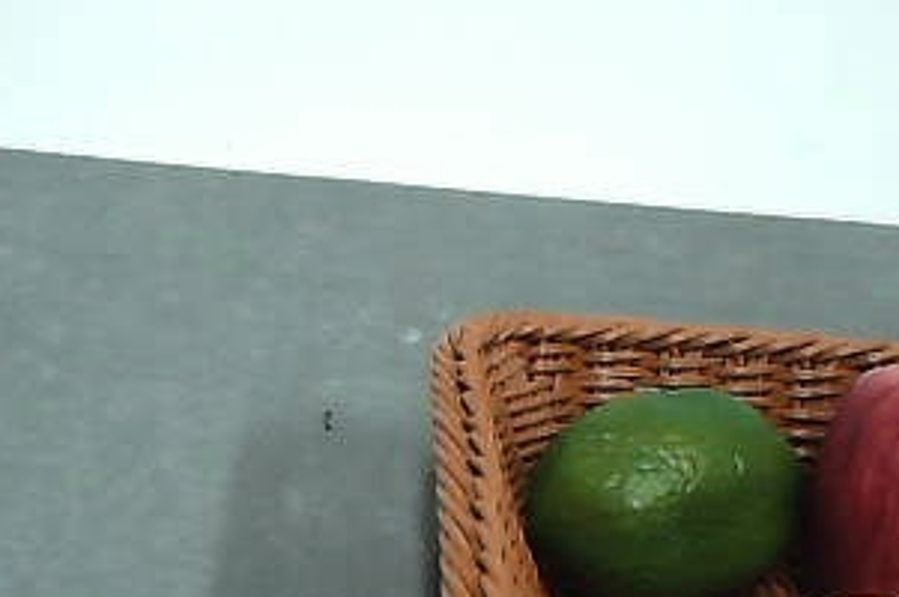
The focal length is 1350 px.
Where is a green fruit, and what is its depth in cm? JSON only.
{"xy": [661, 499], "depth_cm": 33.7}
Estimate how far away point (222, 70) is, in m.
0.700
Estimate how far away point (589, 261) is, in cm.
65.0
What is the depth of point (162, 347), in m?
0.522
